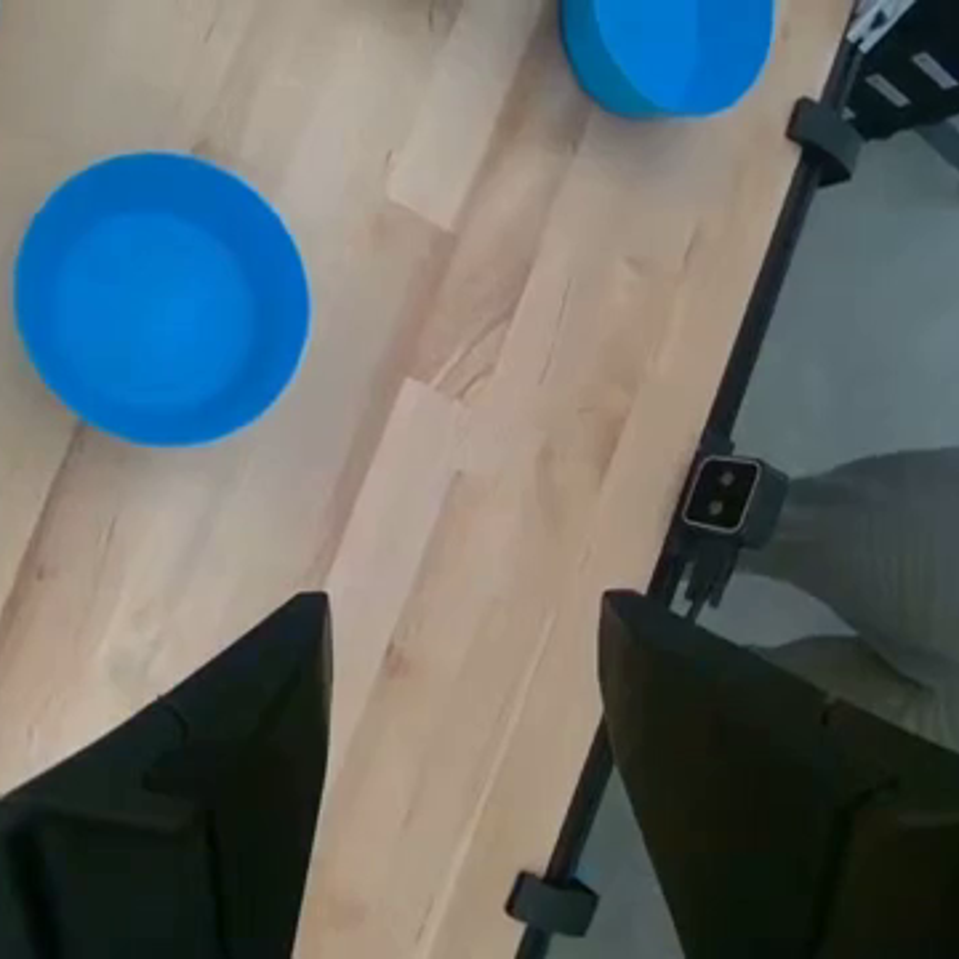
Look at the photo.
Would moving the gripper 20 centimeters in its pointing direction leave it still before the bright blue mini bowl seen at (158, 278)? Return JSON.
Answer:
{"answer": true}
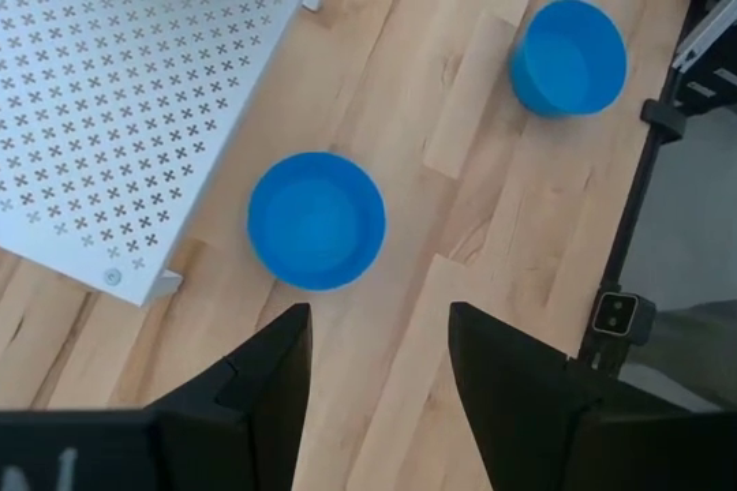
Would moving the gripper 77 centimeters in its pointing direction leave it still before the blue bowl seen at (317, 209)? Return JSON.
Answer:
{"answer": false}
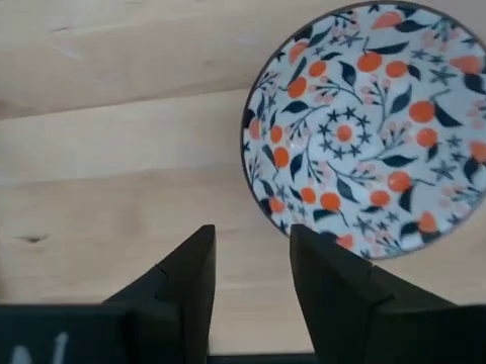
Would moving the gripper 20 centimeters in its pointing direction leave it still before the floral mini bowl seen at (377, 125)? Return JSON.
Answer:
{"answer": false}
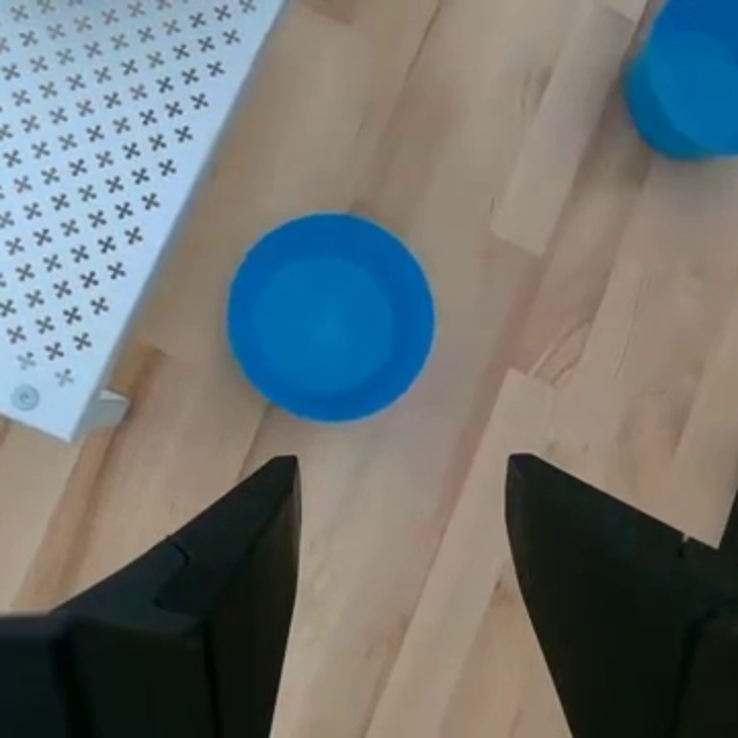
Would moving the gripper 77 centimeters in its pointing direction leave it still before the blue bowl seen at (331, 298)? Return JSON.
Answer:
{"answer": false}
